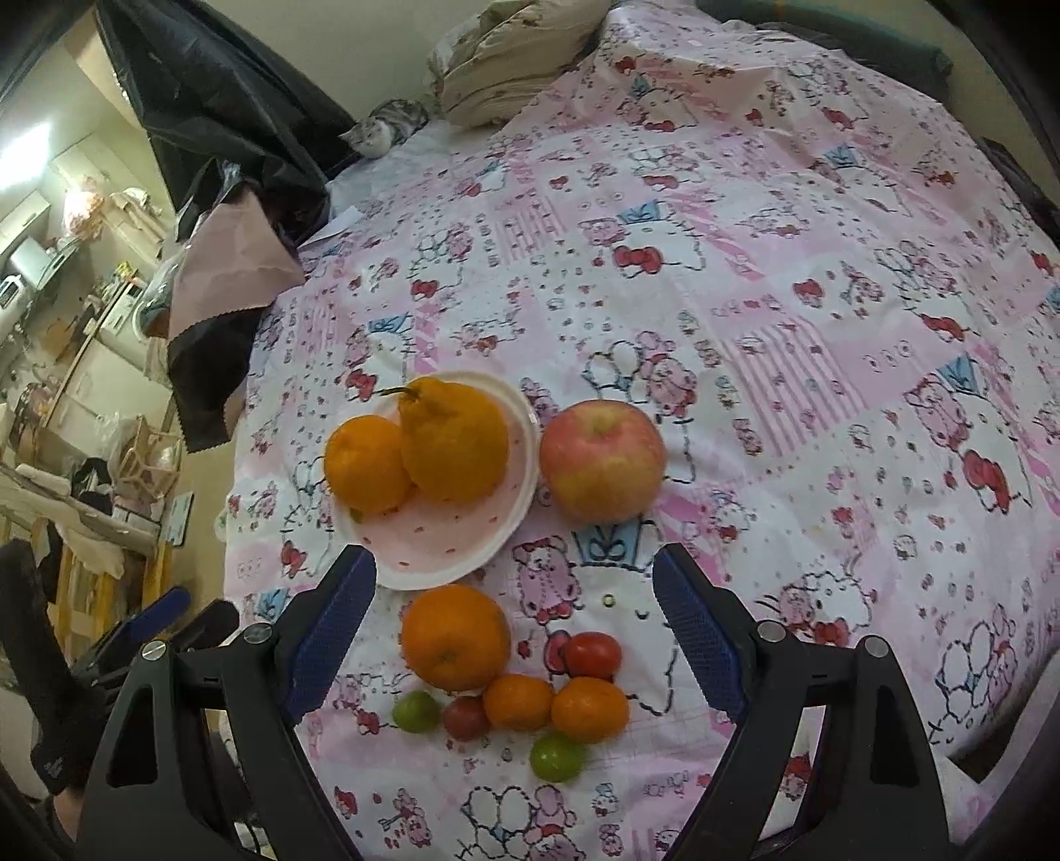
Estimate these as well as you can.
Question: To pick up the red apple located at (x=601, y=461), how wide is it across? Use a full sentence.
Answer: Side to side, the width of the red apple located at (x=601, y=461) is about 7.8 cm.

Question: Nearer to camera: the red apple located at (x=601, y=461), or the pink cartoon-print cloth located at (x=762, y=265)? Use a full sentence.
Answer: Checking the red apple located at (x=601, y=461) against the pink cartoon-print cloth located at (x=762, y=265), the one with less depth is the red apple.

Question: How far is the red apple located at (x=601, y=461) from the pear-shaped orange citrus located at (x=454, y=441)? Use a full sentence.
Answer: The direct distance between the red apple located at (x=601, y=461) and the pear-shaped orange citrus located at (x=454, y=441) works out to 9.9 cm.

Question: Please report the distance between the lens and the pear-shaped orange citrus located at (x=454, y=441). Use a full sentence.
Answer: The z-distance from the camera to the pear-shaped orange citrus located at (x=454, y=441) is 27.0 cm.

